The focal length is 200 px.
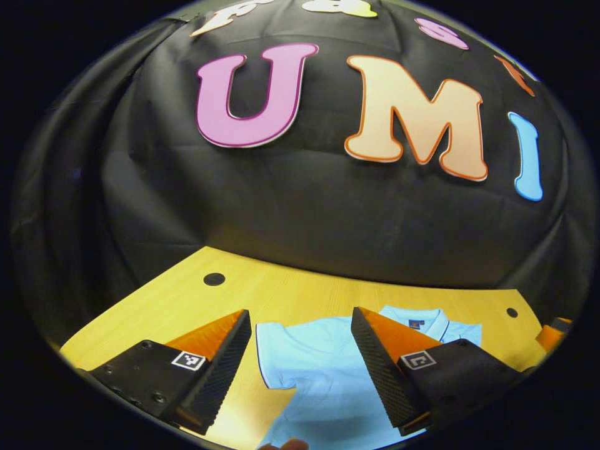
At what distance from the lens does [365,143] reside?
330 millimetres

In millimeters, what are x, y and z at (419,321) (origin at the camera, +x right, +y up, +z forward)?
(238, -219, 304)

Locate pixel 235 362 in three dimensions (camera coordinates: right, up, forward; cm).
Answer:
(-4.0, -9.5, 9.0)

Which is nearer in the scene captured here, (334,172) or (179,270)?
(334,172)

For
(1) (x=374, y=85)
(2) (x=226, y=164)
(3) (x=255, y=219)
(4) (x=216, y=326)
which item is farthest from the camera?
(3) (x=255, y=219)

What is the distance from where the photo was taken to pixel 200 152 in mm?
397

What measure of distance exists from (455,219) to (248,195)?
47.0cm

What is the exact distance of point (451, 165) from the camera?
11.92 inches

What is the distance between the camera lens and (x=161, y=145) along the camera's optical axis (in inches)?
15.97

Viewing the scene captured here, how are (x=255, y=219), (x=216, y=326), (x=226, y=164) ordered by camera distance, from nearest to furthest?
(x=216, y=326) → (x=226, y=164) → (x=255, y=219)

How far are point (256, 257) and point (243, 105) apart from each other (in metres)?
0.417

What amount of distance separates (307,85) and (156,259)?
725 millimetres

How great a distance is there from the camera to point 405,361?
0.058m

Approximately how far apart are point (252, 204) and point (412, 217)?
348 mm

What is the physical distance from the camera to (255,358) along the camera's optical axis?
0.781 feet

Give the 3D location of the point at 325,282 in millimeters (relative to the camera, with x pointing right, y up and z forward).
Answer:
(59, -153, 450)

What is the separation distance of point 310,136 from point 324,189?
122 millimetres

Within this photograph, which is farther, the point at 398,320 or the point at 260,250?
the point at 260,250

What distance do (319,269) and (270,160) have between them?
311mm

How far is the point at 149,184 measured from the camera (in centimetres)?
46.2

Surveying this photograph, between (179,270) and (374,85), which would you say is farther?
(179,270)

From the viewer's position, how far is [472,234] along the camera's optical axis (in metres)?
0.346

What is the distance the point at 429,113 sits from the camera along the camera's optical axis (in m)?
0.276
